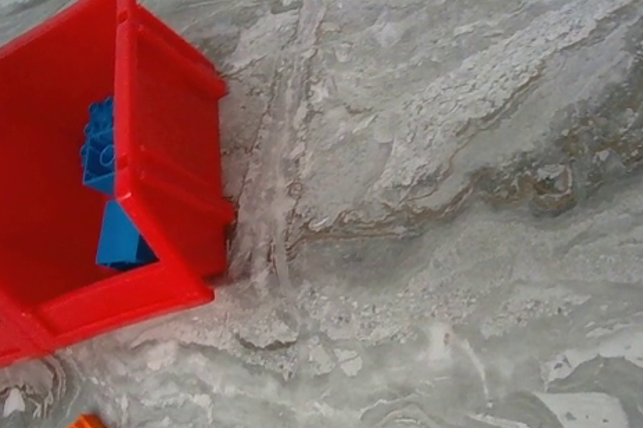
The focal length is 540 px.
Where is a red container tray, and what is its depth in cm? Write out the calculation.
Position in the image: (31, 215)
Edge pixels: (79, 2), (100, 331)
Apparent size = sqrt((100 - 79)^2 + (331 - 2)^2) = 330 px
Actual size: about 18.2 cm
Distance = focal length * actual size / apparent size = 540 * 18.2 / 330 = 29.8 cm
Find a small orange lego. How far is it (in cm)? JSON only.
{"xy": [89, 424], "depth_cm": 31.2}
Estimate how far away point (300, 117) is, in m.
0.315
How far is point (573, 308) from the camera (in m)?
0.224
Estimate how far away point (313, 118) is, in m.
0.310
